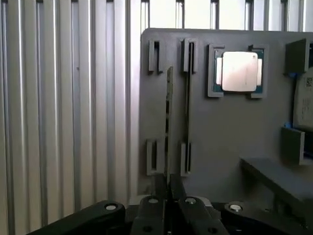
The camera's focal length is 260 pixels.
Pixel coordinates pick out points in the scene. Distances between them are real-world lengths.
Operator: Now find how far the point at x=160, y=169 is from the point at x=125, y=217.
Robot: Roughly 18.8 centimeters.
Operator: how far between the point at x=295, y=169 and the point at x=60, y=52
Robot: Roughly 30.1 centimeters.
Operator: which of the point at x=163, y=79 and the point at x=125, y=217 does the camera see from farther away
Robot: The point at x=163, y=79.
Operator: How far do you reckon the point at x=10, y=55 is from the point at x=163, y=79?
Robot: Roughly 17.7 centimeters.
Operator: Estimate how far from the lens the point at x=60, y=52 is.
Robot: Roughly 28.6 centimeters.
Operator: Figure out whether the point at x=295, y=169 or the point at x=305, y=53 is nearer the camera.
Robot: The point at x=305, y=53.
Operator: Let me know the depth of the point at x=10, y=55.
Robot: Roughly 28.3 centimeters.
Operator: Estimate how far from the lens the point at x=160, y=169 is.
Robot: Roughly 29.1 centimeters.
